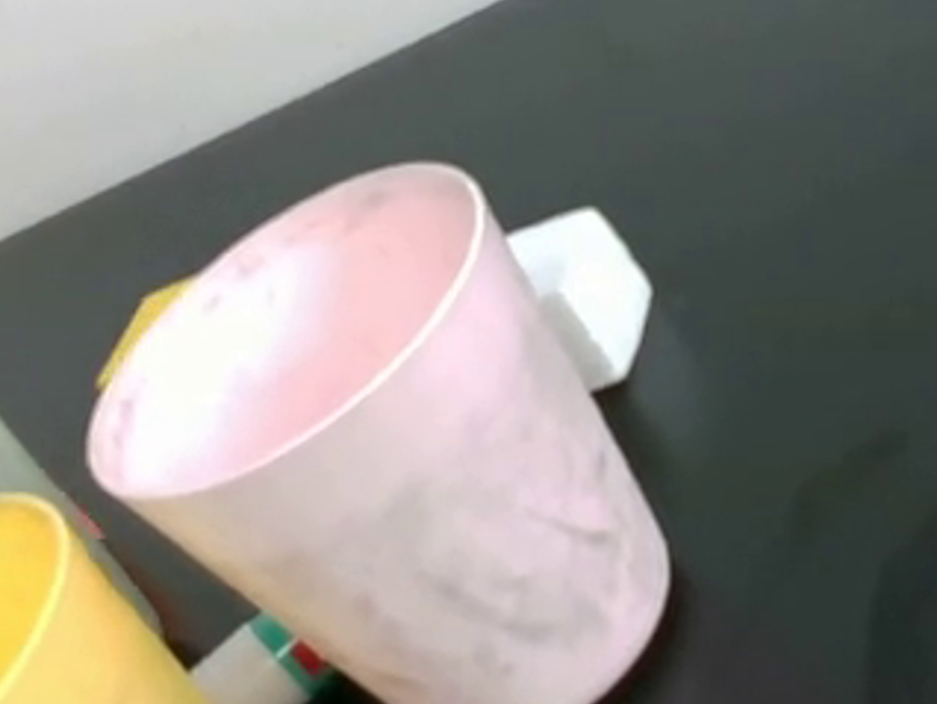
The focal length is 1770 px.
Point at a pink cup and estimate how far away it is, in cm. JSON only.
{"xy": [358, 422], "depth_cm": 22.5}
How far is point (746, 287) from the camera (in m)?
0.34
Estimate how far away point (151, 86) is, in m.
0.52
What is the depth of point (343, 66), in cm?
51.2
